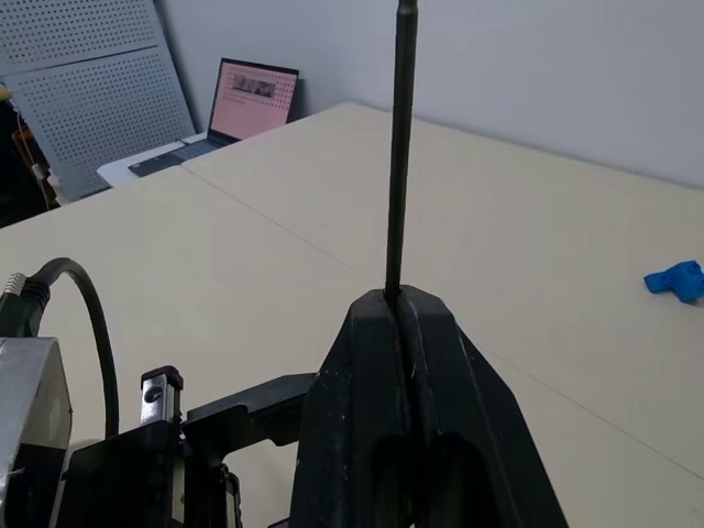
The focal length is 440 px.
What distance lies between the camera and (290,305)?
0.429 metres

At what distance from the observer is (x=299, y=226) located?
1.811 feet

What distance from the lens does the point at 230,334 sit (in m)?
0.400

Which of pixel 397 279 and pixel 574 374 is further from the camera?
pixel 574 374

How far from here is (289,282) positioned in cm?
45.9

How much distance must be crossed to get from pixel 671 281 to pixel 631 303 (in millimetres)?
41

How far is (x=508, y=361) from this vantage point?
35.2cm

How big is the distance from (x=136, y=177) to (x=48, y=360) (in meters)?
1.113

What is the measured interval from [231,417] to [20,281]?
79 millimetres

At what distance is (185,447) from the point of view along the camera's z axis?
14.7 cm

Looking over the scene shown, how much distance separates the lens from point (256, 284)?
460 mm

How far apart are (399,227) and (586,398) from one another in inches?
11.97

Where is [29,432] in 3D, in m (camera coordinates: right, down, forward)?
(-0.063, 0.034, 0.085)

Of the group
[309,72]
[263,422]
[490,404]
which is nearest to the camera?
[490,404]

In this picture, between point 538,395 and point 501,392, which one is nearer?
point 501,392

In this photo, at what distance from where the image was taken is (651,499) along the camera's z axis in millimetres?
257

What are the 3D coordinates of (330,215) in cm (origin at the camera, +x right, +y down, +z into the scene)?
(-2.1, -6.3, 56.7)

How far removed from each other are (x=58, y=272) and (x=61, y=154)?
4.808 ft

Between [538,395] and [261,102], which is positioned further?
[261,102]

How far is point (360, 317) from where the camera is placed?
0.078 metres

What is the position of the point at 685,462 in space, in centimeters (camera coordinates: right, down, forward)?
(21.8, 12.8, 27.4)

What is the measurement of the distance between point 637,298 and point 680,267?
0.044 metres

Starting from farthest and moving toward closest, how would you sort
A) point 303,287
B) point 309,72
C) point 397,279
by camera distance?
1. point 309,72
2. point 303,287
3. point 397,279
